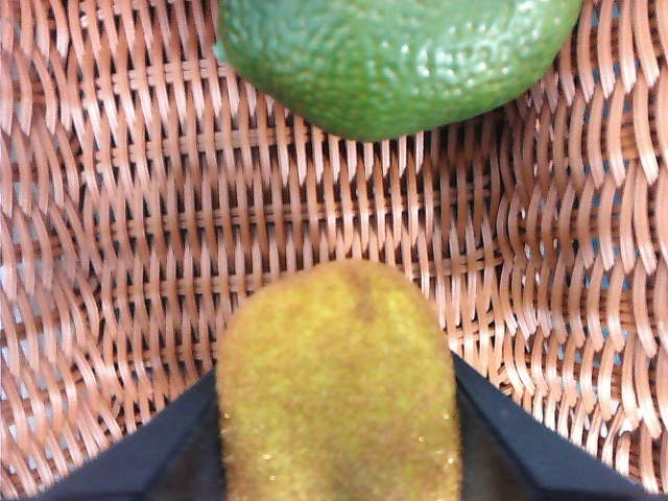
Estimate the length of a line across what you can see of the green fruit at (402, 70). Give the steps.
True size ≈ 7.4 cm
Endpoints: (237, 70), (546, 70)
Size in the image = 546 - 237 = 309 px
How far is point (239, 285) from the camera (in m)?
0.15
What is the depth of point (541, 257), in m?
0.14
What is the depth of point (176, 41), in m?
0.14
